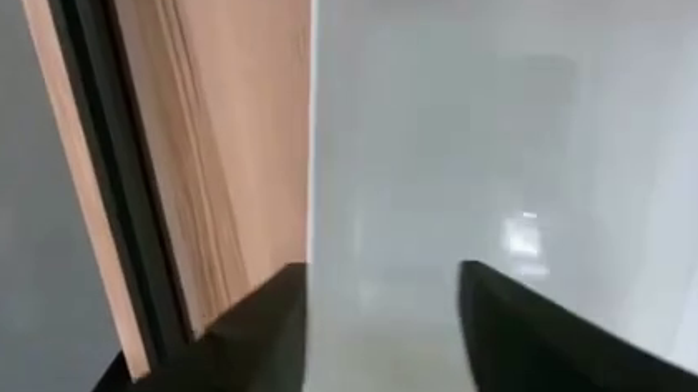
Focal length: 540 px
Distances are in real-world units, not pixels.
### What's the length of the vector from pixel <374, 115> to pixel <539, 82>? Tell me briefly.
Roughly 7.1 centimetres in a straight line.

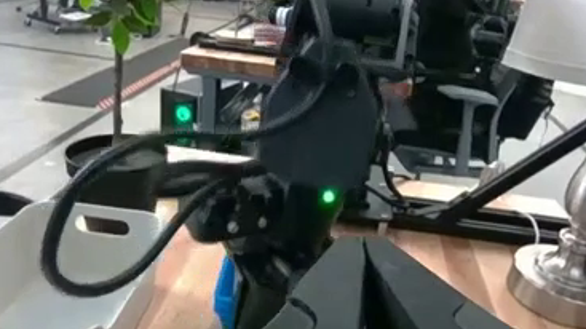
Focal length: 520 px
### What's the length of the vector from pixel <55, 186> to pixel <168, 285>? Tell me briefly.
Roughly 219.6 centimetres in a straight line.

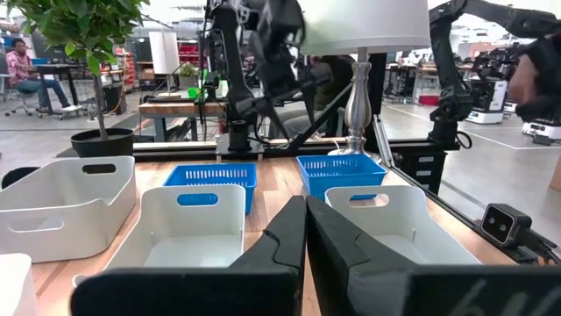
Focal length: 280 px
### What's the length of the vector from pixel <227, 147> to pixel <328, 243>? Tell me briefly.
Roughly 71.0 centimetres in a straight line.

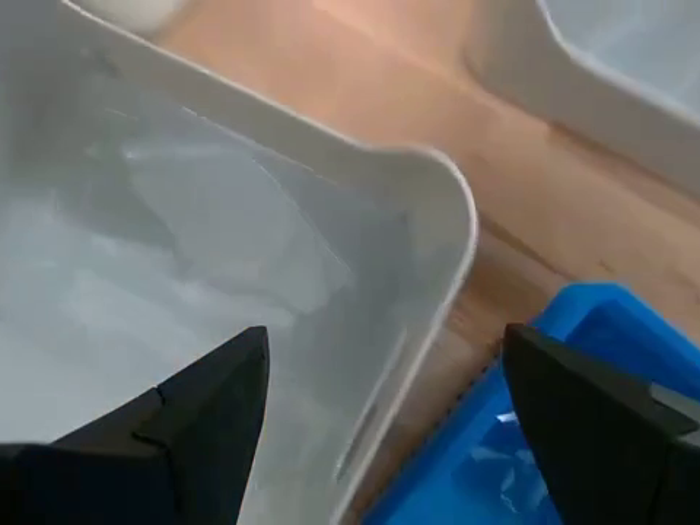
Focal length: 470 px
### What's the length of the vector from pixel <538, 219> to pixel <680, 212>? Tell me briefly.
Roughly 5.8 centimetres in a straight line.

